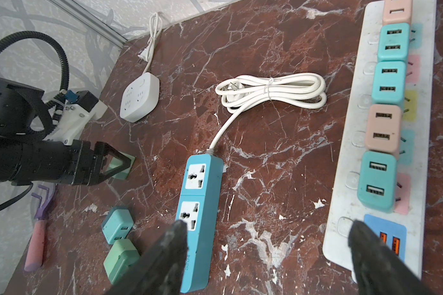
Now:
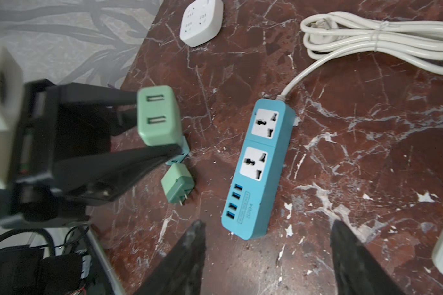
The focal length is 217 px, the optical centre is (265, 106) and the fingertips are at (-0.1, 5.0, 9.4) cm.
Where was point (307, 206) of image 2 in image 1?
[240, 242]
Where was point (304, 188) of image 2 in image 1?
[236, 226]
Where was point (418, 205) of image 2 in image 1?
[315, 211]
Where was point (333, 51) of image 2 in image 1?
[241, 106]
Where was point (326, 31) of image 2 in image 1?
[234, 91]
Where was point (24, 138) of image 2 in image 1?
out of view
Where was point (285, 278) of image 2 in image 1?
out of view
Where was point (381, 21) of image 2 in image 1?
[270, 78]
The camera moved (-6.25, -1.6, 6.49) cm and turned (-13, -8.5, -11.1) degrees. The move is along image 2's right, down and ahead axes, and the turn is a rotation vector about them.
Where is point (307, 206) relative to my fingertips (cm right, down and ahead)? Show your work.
Match in image 1: (240, 242)
Lens distortion: small
Without the rotation = (240, 242) rotated by (13, 8.5, 11.1) degrees = (255, 177)
Parallax in x = 255 - 307 = -52 px
Pixels from centre = 255 - 265 = -10 px
Depth = (focal length · move right - pixels from centre · move ahead) / parallax = (217 · (-6.25) - (-10) · 6.49) / (-52) = (-1356.25 - (-64.9)) / (-52) = -1291.35 / (-52) = 24.8 cm
Right of the camera ≈ 5.0 cm
Down from the camera ≈ 10.7 cm
Offset = (right, down, depth) - fingertips = (5.0, 10.7, 24.8) - (-0.1, 5.0, 9.4) = (5.1, 5.7, 15.4) cm
Would the fingertips close on that exact spot? no
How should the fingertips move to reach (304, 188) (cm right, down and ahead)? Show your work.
Match in image 1: (236, 226)
Lens distortion: small
Without the rotation = (236, 226) rotated by (13, 8.5, 11.1) degrees = (254, 163)
Parallax in x = 254 - 304 = -50 px
Pixels from centre = 254 - 265 = -11 px
Depth = (focal length · move right - pixels from centre · move ahead) / parallax = (217 · (-6.25) - (-11) · 6.49) / (-50) = (-1356.25 - (-71.39)) / (-50) = -1284.86 / (-50) = 25.7 cm
Right of the camera ≈ 4.7 cm
Down from the camera ≈ 9.2 cm
Offset = (right, down, depth) - fingertips = (4.7, 9.2, 25.7) - (-0.1, 5.0, 9.4) = (4.8, 4.2, 16.3) cm
Would the fingertips close on that exact spot? no
